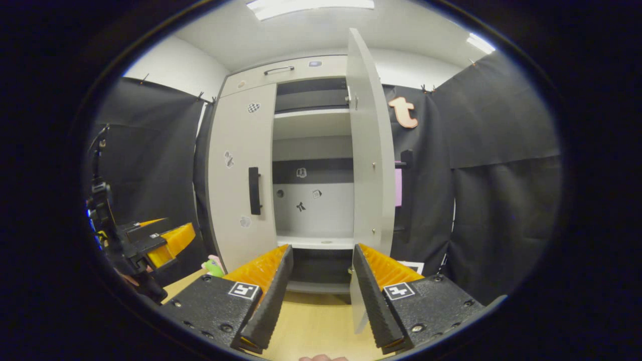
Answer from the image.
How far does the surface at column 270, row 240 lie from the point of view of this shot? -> 463 mm.
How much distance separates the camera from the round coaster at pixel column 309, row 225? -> Round coaster not visible.
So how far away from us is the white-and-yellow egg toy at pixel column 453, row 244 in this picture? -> Not found.
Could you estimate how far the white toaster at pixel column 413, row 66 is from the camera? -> Not visible.
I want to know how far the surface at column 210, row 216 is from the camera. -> 475 mm.
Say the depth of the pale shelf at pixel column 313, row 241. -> 525 mm.
